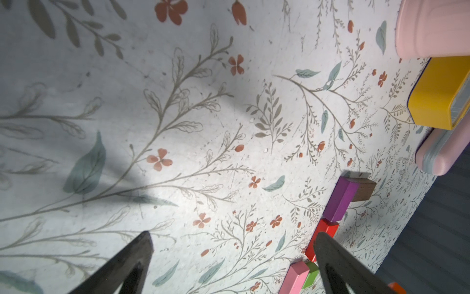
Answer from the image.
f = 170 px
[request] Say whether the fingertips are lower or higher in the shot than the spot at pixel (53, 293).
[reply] In the shot, the fingertips appear higher than the spot at pixel (53, 293).
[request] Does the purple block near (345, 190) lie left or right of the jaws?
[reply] Should be right.
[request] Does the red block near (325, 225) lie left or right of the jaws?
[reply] Should be right.
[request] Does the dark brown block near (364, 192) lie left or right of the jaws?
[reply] Should be right.
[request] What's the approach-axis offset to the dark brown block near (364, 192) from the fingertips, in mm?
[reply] Close to 127 millimeters.
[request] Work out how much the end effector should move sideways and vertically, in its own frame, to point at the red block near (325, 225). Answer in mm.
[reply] The gripper should go 127 millimeters right and 107 millimeters down.
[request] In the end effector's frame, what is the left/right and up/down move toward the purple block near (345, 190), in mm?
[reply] Move 145 millimeters right and 57 millimeters down.
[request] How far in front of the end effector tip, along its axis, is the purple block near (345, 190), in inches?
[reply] 4.2 inches from the fingertips.
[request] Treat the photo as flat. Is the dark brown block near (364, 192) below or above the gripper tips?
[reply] In the photo, the dark brown block near (364, 192) is above the gripper tips.
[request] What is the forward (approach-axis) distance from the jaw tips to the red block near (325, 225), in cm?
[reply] Still 9.7 centimeters.
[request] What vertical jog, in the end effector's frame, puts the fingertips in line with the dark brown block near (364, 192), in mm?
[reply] Move 78 millimeters down.
